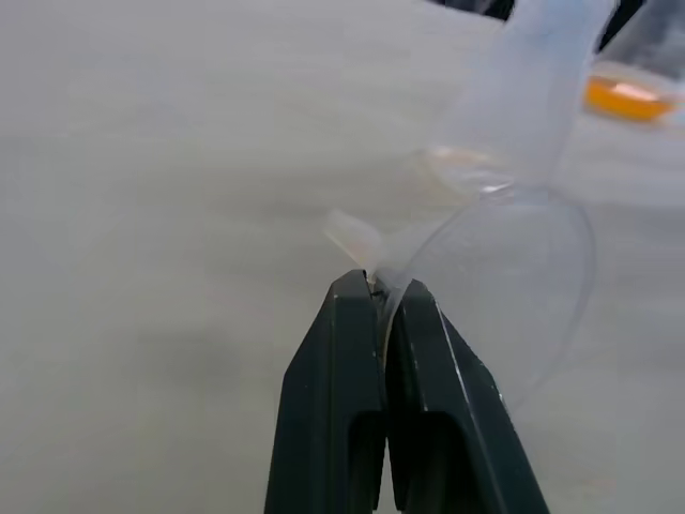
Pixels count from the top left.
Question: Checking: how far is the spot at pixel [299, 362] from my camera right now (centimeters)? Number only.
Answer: 6.5

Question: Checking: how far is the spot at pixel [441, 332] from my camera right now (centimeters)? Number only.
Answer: 7.0

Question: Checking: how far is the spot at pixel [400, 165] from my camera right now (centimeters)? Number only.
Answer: 24.1

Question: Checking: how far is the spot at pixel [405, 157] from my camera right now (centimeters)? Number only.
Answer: 24.7

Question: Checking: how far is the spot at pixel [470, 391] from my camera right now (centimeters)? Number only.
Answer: 6.2

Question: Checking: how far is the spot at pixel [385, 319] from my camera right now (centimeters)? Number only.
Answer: 7.6

